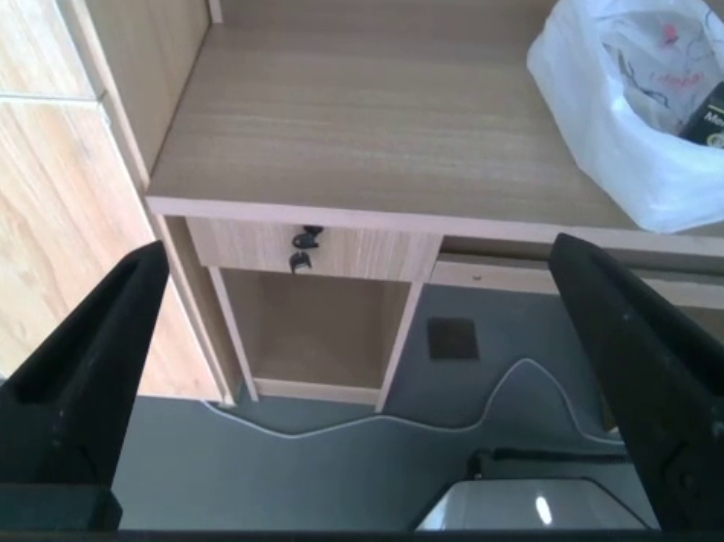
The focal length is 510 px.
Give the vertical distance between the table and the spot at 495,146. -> Its height is 0 millimeters.
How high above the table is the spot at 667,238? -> Its height is 0 millimeters.
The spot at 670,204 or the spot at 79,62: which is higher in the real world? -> It's the spot at 79,62.
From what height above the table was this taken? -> It's 379 millimeters up.
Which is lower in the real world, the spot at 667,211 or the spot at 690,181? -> The spot at 667,211 is lower.
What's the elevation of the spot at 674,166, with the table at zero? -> Its height is 90 millimeters.
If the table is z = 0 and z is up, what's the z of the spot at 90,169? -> It's 26 millimeters up.
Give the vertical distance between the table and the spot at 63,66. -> It's 139 millimeters up.
